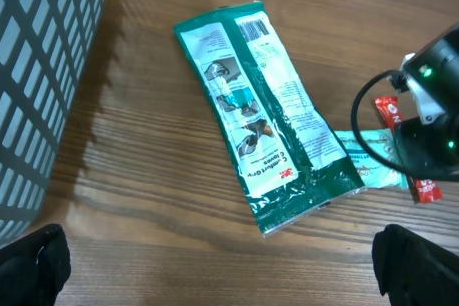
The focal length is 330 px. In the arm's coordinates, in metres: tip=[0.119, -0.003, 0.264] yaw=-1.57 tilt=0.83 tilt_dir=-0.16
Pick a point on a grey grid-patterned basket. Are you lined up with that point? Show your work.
Grey grid-patterned basket: at (10, 6)
Where the gripper would land if it went straight down: (180, 246)
Error right in the image: about -0.116 m
Error up in the image: about 0.130 m
Image right, in the arm's axes = (cos(yaw), sin(yaw)) = (cos(-1.57), sin(-1.57)) = (0.001, -1.000)
Image up, in the arm's axes = (-sin(yaw), cos(yaw)) = (1.000, 0.001)
Move = error right * image right + error up * image up = -0.116 * (0.001, -1.000) + 0.130 * (1.000, 0.001) = (0.130, 0.116) m
Goal = tip + move = (0.119, -0.003) + (0.130, 0.116) = (0.249, 0.113) m
Length of the move = sqrt(0.130^2 + 0.116^2) = 0.174 m
Lined up (within 0.02 m)? 0.174 >= 0.02, so no
